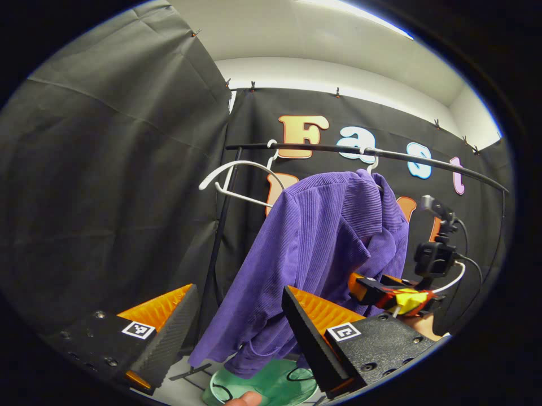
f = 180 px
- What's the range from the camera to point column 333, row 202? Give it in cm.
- 31 cm
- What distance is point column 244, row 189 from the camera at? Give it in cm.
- 98 cm
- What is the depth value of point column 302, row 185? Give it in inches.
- 12 in
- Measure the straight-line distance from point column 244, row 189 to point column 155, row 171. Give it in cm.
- 53 cm
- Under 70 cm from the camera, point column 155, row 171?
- Yes
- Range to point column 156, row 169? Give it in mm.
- 525 mm
